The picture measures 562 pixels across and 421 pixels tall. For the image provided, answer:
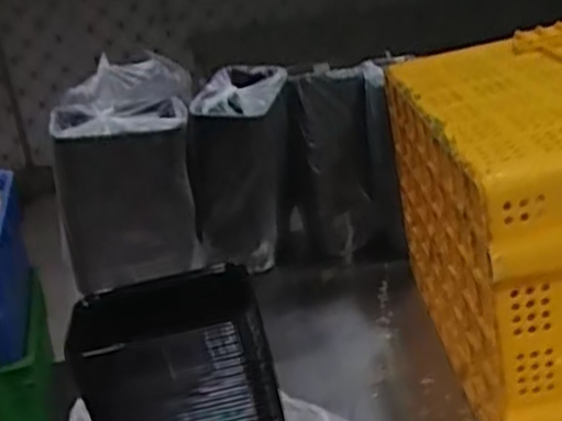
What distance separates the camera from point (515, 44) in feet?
3.773

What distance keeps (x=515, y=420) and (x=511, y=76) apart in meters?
0.479

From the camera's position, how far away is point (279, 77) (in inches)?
55.18

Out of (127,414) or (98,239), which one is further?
(98,239)

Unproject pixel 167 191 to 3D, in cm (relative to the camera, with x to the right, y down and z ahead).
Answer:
(-16.0, -2.6, 113.6)

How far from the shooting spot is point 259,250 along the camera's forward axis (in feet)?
4.360

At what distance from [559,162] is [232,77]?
0.721 m

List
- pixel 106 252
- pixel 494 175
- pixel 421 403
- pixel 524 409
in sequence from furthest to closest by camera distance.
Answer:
pixel 106 252 > pixel 421 403 > pixel 524 409 > pixel 494 175

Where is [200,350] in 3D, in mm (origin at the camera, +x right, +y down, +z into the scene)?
(-77, 134, 761)

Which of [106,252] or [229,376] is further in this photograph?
[106,252]

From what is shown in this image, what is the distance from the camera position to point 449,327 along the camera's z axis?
106.8 centimetres

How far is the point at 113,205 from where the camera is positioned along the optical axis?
45.38 inches

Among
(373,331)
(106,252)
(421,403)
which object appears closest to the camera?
(421,403)

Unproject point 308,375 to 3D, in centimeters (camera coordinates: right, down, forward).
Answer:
(3.9, 23.5, 111.2)

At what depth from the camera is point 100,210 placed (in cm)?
116.6

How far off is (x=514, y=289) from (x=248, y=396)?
0.940 ft

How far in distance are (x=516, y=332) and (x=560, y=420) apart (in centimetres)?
12.3

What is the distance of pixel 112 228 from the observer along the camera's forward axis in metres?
1.194

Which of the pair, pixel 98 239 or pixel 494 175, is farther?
pixel 98 239

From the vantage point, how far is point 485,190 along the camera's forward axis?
716 mm

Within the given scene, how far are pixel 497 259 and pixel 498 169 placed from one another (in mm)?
85

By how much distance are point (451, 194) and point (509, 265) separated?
0.485ft

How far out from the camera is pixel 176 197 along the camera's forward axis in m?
1.156
